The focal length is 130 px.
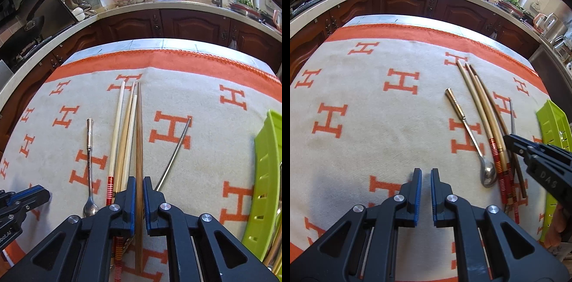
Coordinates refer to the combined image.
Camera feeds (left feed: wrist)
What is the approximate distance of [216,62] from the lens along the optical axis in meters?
0.185

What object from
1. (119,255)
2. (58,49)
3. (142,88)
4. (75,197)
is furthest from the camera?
(58,49)

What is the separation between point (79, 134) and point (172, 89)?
13.6cm

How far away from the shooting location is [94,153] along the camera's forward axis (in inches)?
5.63

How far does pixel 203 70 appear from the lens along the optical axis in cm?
17.6

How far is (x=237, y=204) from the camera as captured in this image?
9.3 cm

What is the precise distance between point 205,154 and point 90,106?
0.527 ft

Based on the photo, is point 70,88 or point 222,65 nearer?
point 222,65

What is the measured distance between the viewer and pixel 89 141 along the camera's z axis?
0.484ft

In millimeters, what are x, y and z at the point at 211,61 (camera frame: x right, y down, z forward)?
(130, -149, 187)

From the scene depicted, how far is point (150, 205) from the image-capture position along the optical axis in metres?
0.080

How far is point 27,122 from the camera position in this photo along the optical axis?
0.680ft

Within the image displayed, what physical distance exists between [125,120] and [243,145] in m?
0.141

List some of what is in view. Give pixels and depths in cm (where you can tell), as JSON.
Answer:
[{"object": "long-handled metal spoon", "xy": [90, 164], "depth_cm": 13.6}, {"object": "dark brown chopstick", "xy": [139, 130], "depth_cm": 14.3}, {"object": "thin metal chopstick", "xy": [174, 156], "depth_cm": 12.6}, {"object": "lime-green slotted tray", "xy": [271, 163]}]

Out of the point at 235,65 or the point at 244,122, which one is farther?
the point at 235,65

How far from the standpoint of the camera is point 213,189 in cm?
10.5

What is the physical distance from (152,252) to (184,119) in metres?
0.143

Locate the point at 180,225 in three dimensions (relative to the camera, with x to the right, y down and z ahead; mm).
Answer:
(21, 45, 58)
